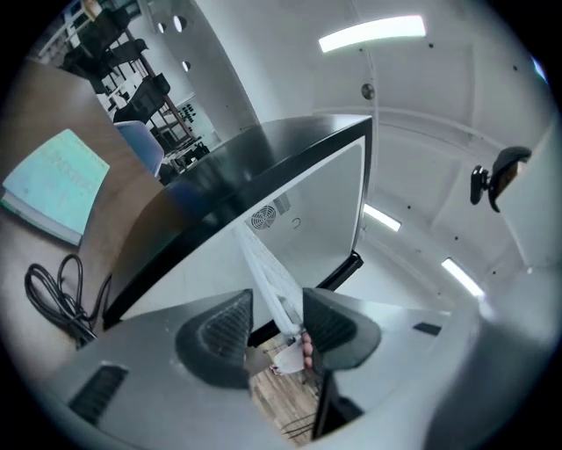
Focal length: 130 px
Operator: What distance is the spot at pixel (315, 252) from the camera at in centimetres? A rough figure will do.
Robot: 44 cm.
Operator: What distance is the spot at pixel (252, 182) from the camera at in centimetres? A rough figure will do.
Robot: 10 cm.
Operator: What distance is the spot at pixel (369, 252) from the camera at in centimetres? A rough figure will do.
Robot: 285 cm.
Operator: What distance is the spot at pixel (356, 293) from the camera at in centimetres? A rough figure will do.
Robot: 250 cm.
Operator: What distance is the spot at pixel (393, 299) from the camera at in centimetres? A rough figure will do.
Robot: 210 cm.
